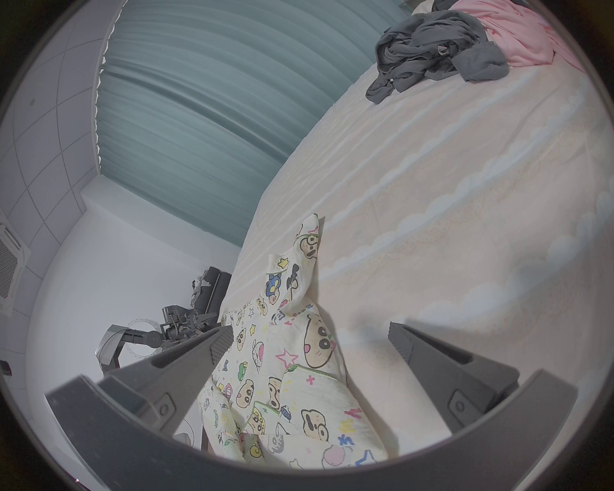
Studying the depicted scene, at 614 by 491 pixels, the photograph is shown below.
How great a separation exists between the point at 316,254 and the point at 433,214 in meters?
0.156

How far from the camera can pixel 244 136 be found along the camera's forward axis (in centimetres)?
123.2

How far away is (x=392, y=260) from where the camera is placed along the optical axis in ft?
0.423

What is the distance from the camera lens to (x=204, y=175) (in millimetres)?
1537

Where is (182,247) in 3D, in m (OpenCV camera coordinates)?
(-1.699, 0.015, 1.962)

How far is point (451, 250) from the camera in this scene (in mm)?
90

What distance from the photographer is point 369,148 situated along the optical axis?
0.234m

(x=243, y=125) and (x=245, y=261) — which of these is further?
(x=243, y=125)

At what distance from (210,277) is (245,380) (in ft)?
6.992

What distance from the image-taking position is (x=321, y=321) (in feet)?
0.523

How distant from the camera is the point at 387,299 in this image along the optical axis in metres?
0.118

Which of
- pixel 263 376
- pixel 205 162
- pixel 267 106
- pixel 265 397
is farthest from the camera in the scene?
pixel 205 162

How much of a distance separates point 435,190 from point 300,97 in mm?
1360

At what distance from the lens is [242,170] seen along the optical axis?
4.943ft

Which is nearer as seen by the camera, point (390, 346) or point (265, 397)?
point (390, 346)

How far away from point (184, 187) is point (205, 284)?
123.2 cm

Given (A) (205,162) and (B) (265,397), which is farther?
(A) (205,162)

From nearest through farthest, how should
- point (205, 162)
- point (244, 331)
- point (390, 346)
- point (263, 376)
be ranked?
point (390, 346) < point (263, 376) < point (244, 331) < point (205, 162)

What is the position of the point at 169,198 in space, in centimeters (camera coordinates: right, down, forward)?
(-176.5, -61.8, 172.8)

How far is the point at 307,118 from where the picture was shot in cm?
109.5

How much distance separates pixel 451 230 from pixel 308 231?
0.593ft

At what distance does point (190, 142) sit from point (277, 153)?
891 mm

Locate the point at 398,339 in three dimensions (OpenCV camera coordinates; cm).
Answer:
(5.0, 5.0, 7.5)
